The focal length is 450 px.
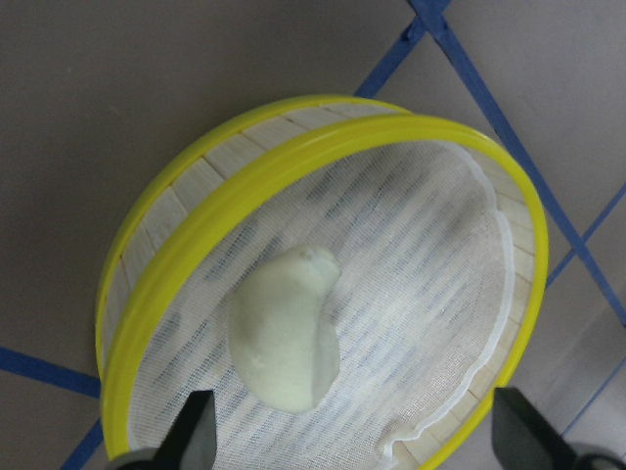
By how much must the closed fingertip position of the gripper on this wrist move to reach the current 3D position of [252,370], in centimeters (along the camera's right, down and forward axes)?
(-4.3, 0.7, 5.6)

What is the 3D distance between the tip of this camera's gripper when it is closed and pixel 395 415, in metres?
0.139

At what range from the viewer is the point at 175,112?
0.596 feet

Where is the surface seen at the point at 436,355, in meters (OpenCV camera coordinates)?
(0.075, 0.076, 0.283)

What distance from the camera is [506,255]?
250 millimetres

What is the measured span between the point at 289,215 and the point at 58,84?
9.8 centimetres

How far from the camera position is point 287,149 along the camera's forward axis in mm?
148

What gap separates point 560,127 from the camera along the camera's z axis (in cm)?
29.5

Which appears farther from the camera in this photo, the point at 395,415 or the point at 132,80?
the point at 395,415

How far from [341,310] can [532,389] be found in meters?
0.290

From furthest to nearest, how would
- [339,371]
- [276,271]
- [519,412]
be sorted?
1. [339,371]
2. [276,271]
3. [519,412]

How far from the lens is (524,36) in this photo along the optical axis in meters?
0.251

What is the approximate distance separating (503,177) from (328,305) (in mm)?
103

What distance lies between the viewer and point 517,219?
0.229 m

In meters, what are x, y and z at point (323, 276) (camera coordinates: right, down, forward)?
(0.003, 0.020, 0.216)

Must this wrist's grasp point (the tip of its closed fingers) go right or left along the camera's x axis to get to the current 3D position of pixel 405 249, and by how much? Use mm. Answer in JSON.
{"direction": "right", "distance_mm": 34}

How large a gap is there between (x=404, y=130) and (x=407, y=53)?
0.260 feet

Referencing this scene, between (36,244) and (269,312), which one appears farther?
(269,312)

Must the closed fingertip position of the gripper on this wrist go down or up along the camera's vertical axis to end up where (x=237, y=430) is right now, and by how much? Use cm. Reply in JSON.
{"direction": "down", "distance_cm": 4.1}

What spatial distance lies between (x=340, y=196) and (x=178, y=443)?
12.1 cm

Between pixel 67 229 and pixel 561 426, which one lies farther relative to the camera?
pixel 561 426

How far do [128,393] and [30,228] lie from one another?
7.5 centimetres

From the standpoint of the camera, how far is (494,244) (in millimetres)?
251

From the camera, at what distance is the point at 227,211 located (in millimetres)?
142

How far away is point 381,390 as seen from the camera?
27.3 centimetres

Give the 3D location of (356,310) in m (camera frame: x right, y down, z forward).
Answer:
(0.021, 0.040, 0.238)

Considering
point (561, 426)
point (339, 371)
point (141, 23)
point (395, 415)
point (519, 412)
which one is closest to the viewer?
point (519, 412)
